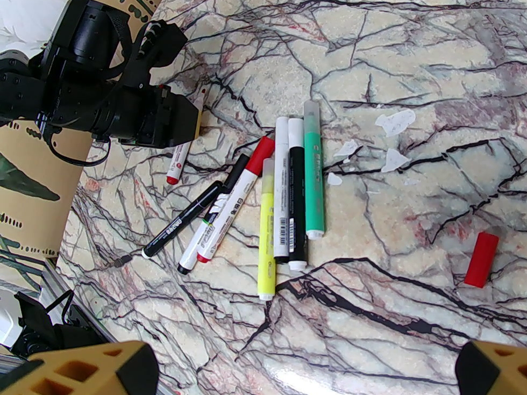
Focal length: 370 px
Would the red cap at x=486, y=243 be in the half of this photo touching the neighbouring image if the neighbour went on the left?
No.
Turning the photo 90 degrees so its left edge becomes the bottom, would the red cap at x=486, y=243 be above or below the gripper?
Above.
